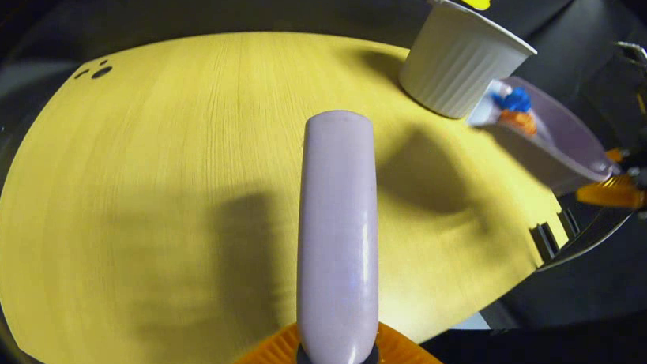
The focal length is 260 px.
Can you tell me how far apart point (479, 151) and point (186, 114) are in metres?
0.49

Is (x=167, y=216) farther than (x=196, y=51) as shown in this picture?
No

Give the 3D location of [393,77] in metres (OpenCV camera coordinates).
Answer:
(0.143, -0.252, 0.476)

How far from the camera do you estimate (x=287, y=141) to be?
308 millimetres

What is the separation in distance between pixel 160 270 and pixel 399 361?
21.7 centimetres

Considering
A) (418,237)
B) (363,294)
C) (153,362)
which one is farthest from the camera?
(418,237)

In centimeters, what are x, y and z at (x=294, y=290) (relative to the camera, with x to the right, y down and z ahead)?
(-2.8, 11.0, 20.8)

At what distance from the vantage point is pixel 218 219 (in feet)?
0.76

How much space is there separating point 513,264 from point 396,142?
0.913 feet

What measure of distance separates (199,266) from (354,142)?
0.603 feet

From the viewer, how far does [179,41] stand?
0.43 meters

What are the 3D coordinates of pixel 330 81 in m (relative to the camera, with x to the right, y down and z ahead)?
(0.011, -0.199, 0.408)

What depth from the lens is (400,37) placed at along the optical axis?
0.57m

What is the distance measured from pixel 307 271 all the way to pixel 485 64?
0.44 m

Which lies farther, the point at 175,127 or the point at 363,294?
the point at 175,127

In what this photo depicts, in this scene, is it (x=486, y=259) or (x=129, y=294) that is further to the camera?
(x=486, y=259)

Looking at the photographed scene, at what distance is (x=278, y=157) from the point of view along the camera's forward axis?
0.29 meters

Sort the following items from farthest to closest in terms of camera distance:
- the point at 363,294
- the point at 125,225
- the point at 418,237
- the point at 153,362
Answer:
1. the point at 418,237
2. the point at 125,225
3. the point at 153,362
4. the point at 363,294

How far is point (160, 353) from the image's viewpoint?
0.14 meters

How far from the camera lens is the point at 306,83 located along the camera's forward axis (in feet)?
1.28

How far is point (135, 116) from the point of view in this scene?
0.929 feet

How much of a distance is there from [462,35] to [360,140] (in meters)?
0.35

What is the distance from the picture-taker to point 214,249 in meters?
0.21
